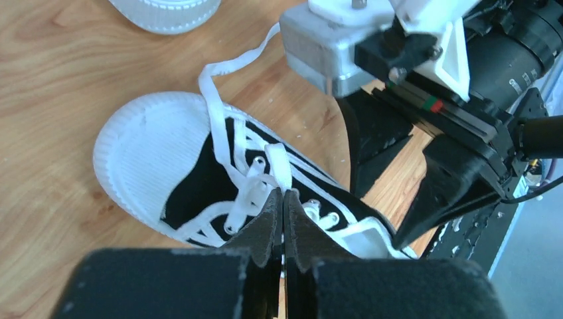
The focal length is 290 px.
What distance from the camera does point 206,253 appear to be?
35mm

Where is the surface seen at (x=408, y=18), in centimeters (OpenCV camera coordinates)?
(3.8, -4.4, 8.8)

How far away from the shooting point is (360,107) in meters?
0.184

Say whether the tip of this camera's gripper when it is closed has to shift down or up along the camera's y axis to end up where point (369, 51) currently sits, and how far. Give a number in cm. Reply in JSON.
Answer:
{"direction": "up", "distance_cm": 5.4}

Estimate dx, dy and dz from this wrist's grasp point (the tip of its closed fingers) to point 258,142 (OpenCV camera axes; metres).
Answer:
(-0.016, -0.030, 0.030)

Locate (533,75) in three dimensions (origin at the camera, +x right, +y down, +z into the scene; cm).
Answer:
(12.7, -4.5, 14.6)

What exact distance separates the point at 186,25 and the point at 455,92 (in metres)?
0.167

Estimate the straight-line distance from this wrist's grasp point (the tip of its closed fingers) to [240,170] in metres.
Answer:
0.037

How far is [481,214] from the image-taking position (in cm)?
39.9

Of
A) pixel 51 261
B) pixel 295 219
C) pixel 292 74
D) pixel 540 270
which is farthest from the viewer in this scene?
pixel 540 270

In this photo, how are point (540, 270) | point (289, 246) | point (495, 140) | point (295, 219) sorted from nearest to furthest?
1. point (289, 246)
2. point (295, 219)
3. point (495, 140)
4. point (540, 270)

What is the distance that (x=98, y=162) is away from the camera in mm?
155

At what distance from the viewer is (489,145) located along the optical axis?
0.408ft

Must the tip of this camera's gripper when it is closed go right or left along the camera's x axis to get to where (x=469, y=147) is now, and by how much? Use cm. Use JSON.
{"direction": "right", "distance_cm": 7.9}

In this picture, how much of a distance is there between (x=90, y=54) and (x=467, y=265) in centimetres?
22.7

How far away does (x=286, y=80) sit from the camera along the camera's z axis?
254 mm

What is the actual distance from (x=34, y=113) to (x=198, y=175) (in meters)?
0.105

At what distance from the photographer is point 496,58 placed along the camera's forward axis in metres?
0.141

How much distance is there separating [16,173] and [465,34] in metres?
0.262

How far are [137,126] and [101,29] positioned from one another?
8.5 centimetres

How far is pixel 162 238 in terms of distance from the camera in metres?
0.203

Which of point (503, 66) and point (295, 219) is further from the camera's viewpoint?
point (503, 66)

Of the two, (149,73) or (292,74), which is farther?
(292,74)

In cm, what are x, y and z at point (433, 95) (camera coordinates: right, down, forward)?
(6.9, -3.1, 13.3)

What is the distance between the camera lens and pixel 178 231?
0.570 ft
